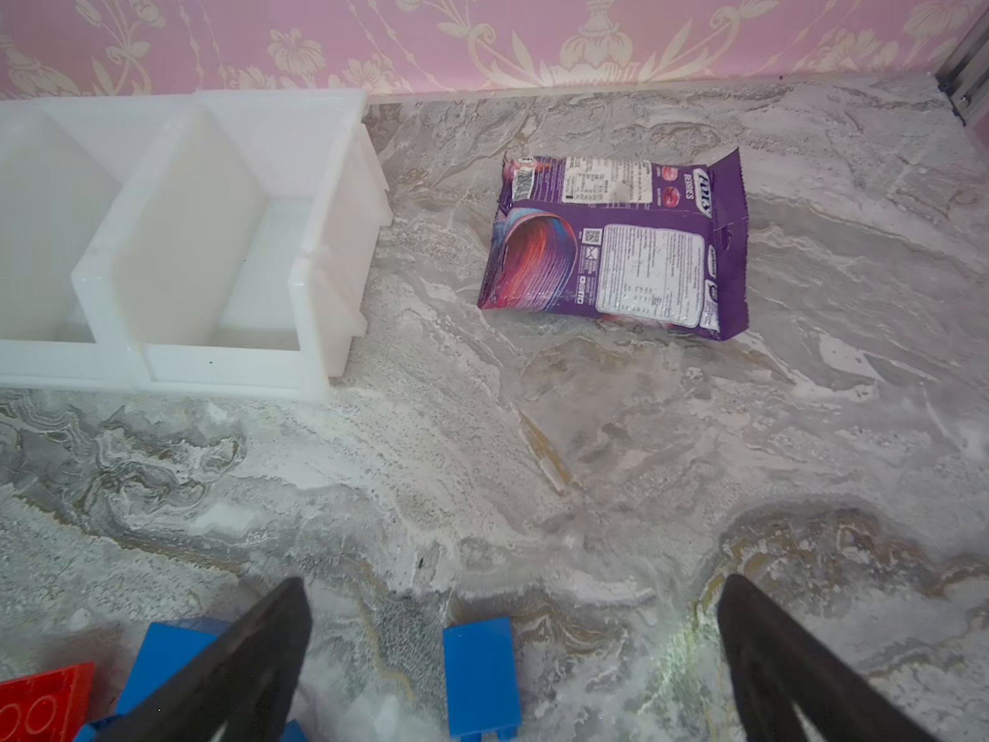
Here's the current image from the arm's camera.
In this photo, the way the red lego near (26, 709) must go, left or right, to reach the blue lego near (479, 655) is right.
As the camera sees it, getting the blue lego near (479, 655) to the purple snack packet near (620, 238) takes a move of 83 mm right, 197 mm up and 73 mm forward.
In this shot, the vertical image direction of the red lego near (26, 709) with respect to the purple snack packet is down.
